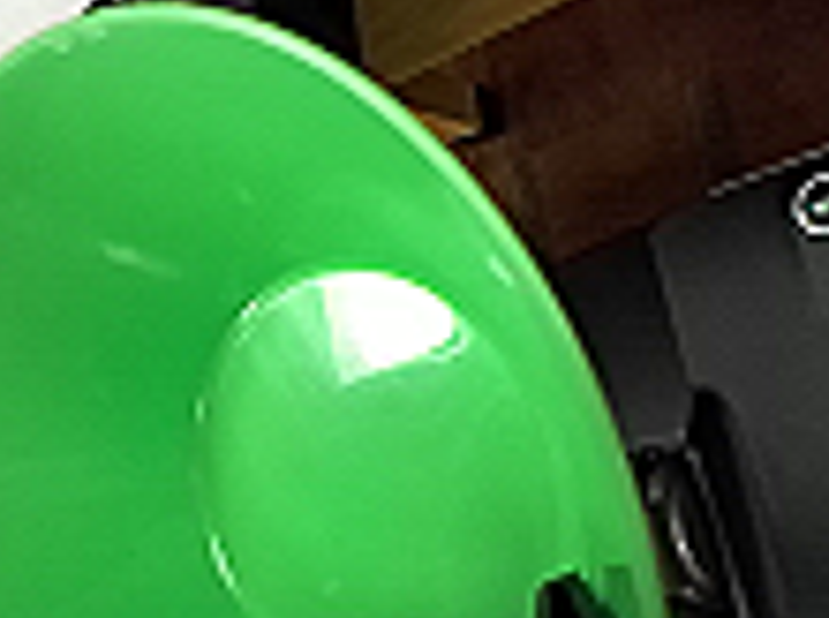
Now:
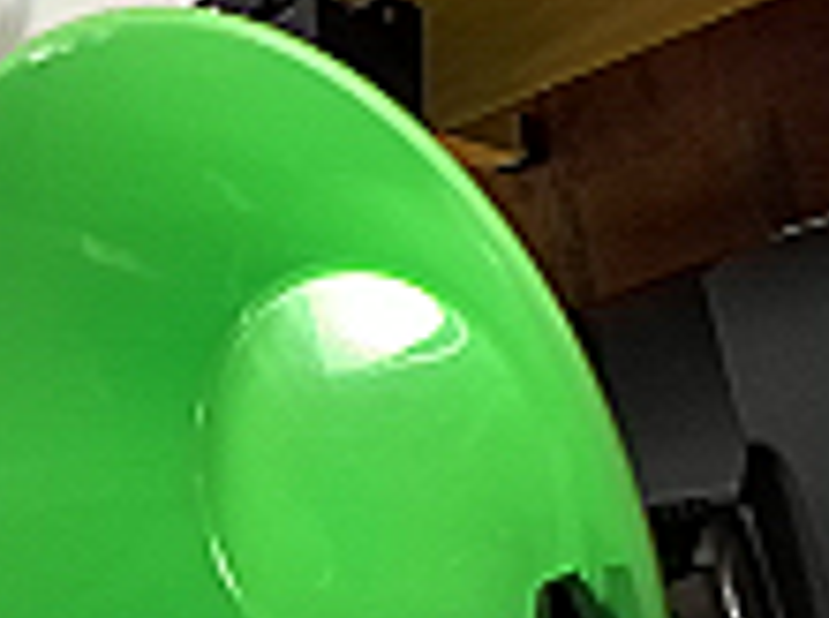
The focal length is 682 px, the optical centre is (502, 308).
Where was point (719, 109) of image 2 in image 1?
[664, 73]
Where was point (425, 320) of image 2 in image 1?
moved
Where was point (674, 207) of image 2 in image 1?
[624, 171]
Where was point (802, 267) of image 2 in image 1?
[738, 221]
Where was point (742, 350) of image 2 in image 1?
[685, 303]
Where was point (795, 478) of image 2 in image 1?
[737, 420]
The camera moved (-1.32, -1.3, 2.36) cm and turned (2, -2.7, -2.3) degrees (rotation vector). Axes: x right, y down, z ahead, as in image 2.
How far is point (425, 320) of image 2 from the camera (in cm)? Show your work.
Same point in image 1: it moved, so can't triangulate
Estimated depth ≈ 17.3 cm
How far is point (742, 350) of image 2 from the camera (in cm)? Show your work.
Same point in image 1: (685, 303)
Lens distortion: small
Without the rotation = (685, 303) rotated by (-2, 2.7, 2.3) degrees = (720, 335)
Disparity in x = 720 - 742 = -22 px
Pixels from centre = 720 - 502 = 218 px
Depth = (focal length × move right - pixels from centre × move ahead) / disparity = (682 × (-1.32) - 218 × 2.36) / (-22) = (-900.24 - 514.48) / (-22) = -1414.72 / (-22) = 64.3 cm
